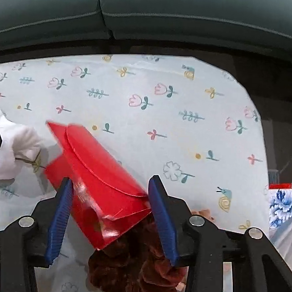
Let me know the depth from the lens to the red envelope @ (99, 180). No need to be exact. Depth: 0.12 m.
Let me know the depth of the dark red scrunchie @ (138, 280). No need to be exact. Depth: 0.11 m.
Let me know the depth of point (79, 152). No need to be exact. Depth: 0.13 m.
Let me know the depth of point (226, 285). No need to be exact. Depth: 0.13 m.
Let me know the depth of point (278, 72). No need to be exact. Depth: 0.79 m.
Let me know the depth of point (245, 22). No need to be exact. Depth: 0.46 m.
